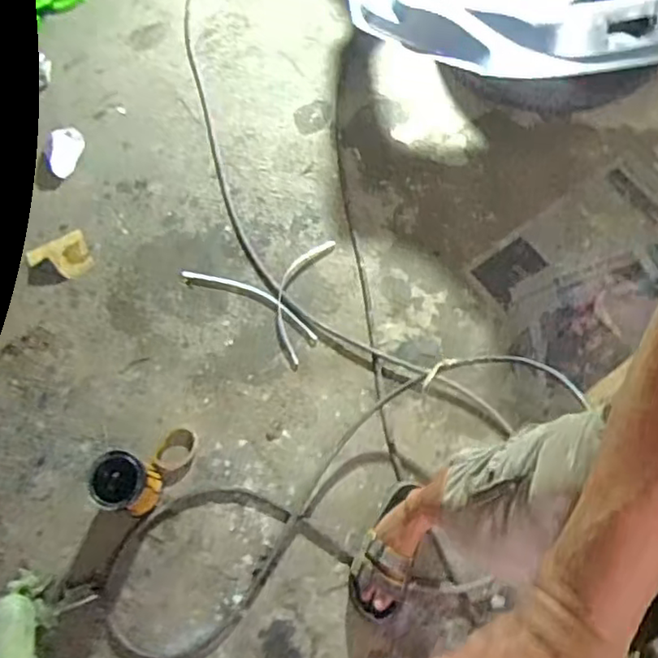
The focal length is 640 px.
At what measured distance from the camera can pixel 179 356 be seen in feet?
4.556

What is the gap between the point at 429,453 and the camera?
1.303 metres

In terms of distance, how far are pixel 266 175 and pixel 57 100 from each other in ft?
1.893

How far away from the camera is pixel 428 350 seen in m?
1.356

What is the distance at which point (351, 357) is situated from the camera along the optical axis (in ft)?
4.464

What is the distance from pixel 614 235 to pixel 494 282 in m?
0.299

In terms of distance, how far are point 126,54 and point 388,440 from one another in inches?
47.58

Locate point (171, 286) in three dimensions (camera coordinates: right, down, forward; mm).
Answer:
(-357, -97, 1445)

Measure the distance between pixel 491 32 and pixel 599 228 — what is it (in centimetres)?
50.8

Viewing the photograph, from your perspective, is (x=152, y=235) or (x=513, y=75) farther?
(x=152, y=235)

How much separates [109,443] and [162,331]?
0.265m

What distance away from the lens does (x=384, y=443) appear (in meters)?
1.315

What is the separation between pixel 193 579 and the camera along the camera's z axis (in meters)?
1.224

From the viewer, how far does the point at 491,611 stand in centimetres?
120.0

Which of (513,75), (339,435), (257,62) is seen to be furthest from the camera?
(257,62)

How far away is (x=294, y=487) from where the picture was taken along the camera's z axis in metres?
1.278

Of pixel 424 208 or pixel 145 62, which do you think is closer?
pixel 424 208

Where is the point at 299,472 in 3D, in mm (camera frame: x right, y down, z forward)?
(-60, 290, 1288)

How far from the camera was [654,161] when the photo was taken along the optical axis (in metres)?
1.488

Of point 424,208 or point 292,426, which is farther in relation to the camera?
point 424,208

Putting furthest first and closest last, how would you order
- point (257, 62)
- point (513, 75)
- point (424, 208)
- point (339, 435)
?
point (257, 62), point (424, 208), point (339, 435), point (513, 75)

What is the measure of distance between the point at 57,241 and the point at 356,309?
72.2cm

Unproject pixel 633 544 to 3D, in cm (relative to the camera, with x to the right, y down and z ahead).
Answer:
(14.1, 10.0, 29.5)
